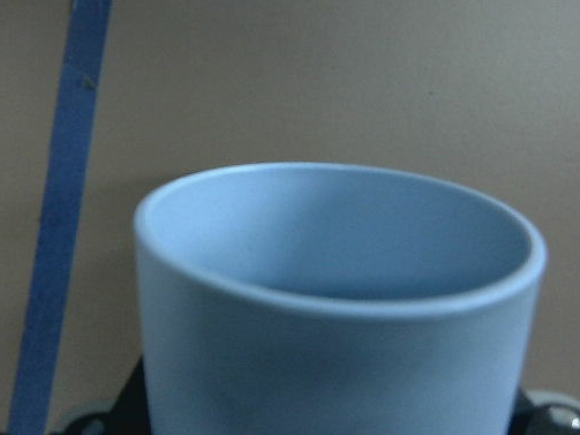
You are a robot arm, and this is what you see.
How far vertically does the cup sit from the gripper's forward line, in the gripper's own frame? Report lengths in cm.
Roughly 3.2 cm up.
I need to line up with the cup. How far sideways? Report lengths in cm.
1.5 cm right, roughly.
